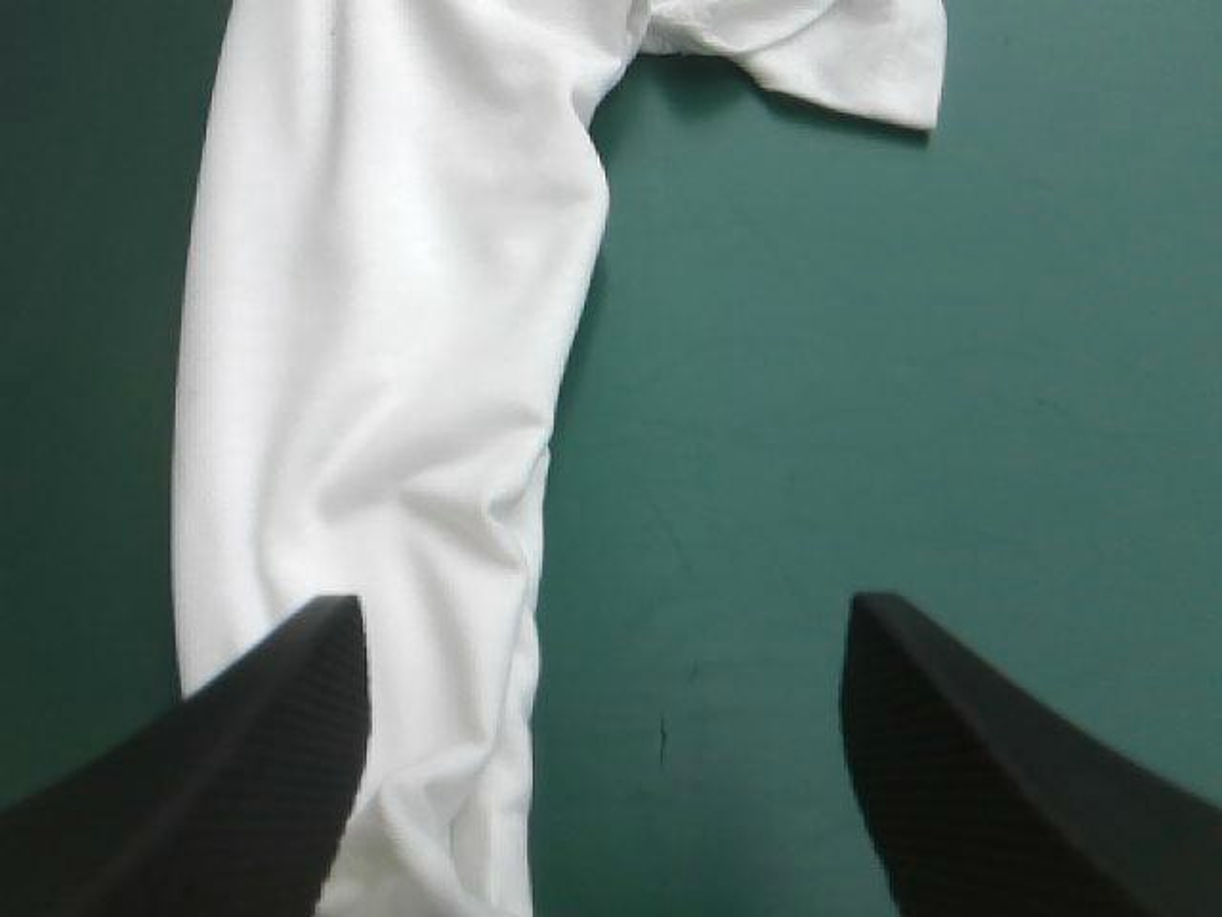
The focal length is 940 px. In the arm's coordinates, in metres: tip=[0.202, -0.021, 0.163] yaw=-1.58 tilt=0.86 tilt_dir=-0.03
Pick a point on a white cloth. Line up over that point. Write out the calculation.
White cloth: pixel (401, 211)
Going straight down, the gripper lands at: (607, 763)
Offset right in the picture ≈ -0.052 m
Offset up in the picture ≈ 0.144 m
Picture right, in the arm's axes = (cos(yaw), sin(yaw)) = (cos(-1.58), sin(-1.58)) = (-0.009, -1.000)
Picture up, in the arm's axes = (-sin(yaw), cos(yaw)) = (1.000, -0.009)
Move = offset right × picture right + offset up × picture up = -0.052 × (-0.009, -1.000) + 0.144 × (1.000, -0.009) = (0.144, 0.051) m
Goal = tip + move = (0.202, -0.021) + (0.144, 0.051) = (0.346, 0.030) m
Length of the move = √(0.144² + 0.051²) = 0.153 m
Lined up to begin with (within 0.02 m)? 0.153 ≥ 0.02, so no
